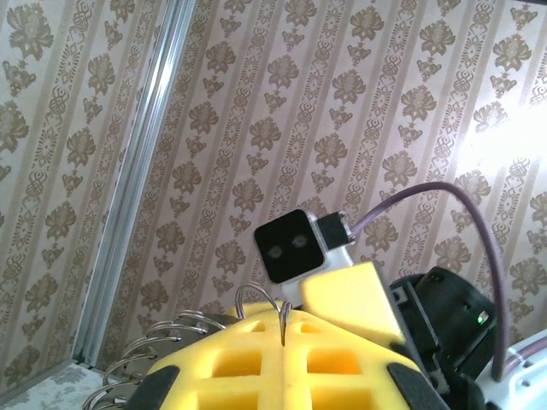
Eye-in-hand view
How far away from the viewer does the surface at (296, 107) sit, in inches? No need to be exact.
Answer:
27 in
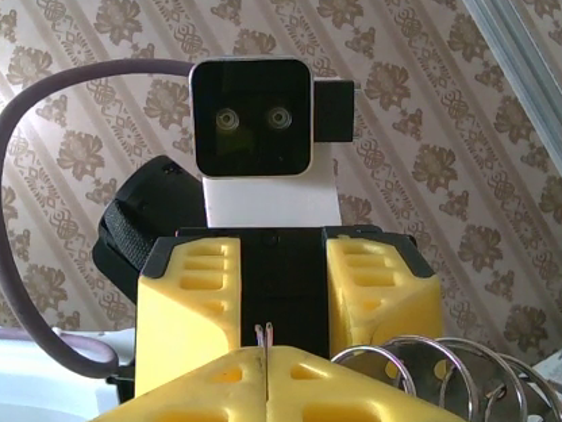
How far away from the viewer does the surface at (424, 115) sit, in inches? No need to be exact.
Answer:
30 in
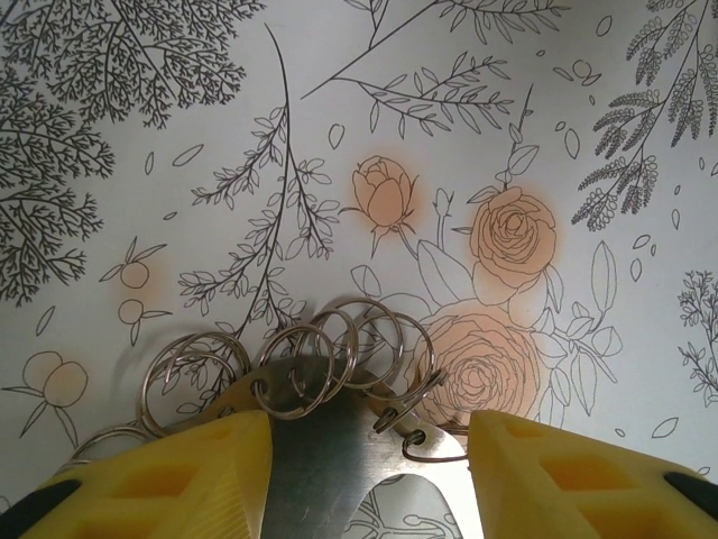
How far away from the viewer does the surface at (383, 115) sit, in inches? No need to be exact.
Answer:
5 in
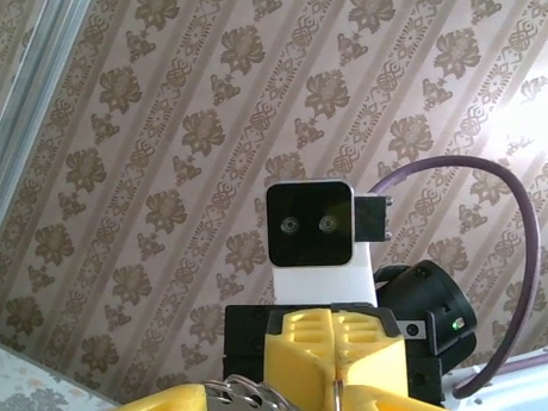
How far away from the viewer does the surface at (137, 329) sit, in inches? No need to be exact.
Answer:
30 in
